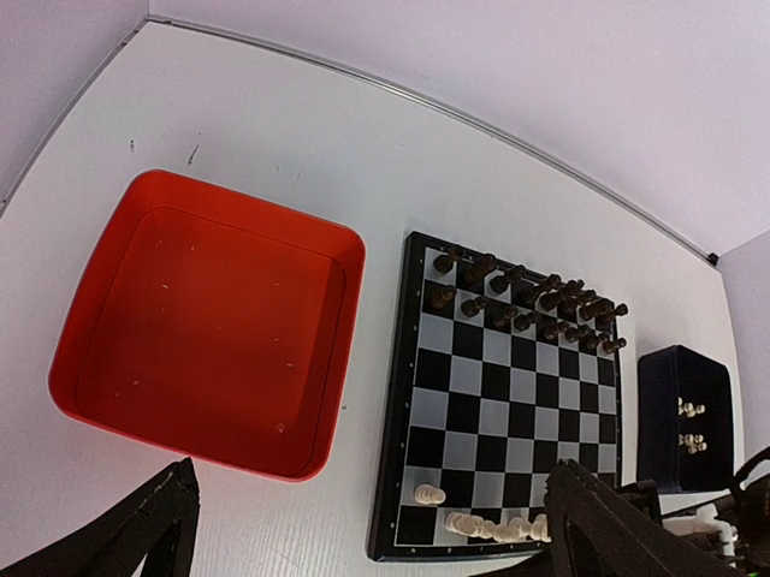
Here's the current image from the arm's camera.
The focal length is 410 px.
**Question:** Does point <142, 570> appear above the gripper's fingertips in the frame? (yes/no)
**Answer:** No.

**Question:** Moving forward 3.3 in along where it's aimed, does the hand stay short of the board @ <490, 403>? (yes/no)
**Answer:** Yes.

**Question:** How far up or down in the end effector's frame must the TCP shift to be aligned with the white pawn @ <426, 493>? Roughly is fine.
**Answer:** 18 cm down.

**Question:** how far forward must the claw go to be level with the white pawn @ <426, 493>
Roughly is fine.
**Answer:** Approx. 12 cm.

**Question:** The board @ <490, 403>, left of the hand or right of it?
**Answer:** Right.

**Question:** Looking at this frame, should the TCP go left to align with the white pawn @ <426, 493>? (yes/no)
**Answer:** No.

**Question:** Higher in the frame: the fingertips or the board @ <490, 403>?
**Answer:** The board @ <490, 403>.

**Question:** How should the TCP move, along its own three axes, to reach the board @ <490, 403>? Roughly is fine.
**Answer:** 10 cm right / 15 cm down / 20 cm forward.

